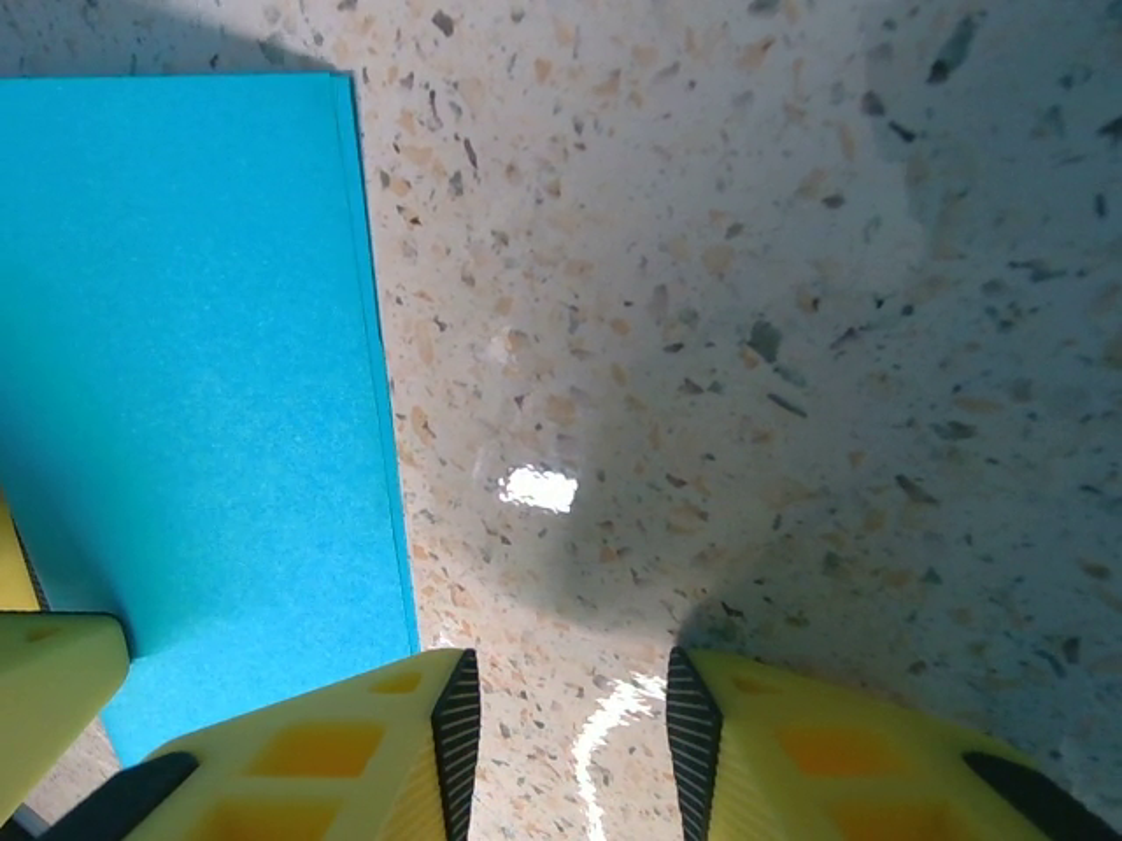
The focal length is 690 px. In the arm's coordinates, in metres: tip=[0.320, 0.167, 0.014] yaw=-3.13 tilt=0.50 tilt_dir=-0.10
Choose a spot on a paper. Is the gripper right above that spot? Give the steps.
Paper: at (195, 351)
Going straight down, the gripper lands at: (597, 649)
Gap right in the image ≈ -0.069 m
Gap up in the image ≈ 0.038 m
Image right, in the arm's axes = (cos(yaw), sin(yaw)) = (cos(-3.13), sin(-3.13)) = (-1.000, -0.012)
Image up, in the arm's axes = (-sin(yaw), cos(yaw)) = (0.012, -1.000)
Move = gap right × image right + gap up × image up = -0.069 × (-1.000, -0.012) + 0.038 × (0.012, -1.000) = (0.069, -0.037) m
New position = tip + move = (0.320, 0.167) + (0.069, -0.037) = (0.389, 0.130) m
Length of the move = √(0.069² + (-0.037)²) = 0.078 m
Lined up (within 0.02 m)? 0.078 ≥ 0.02, so no
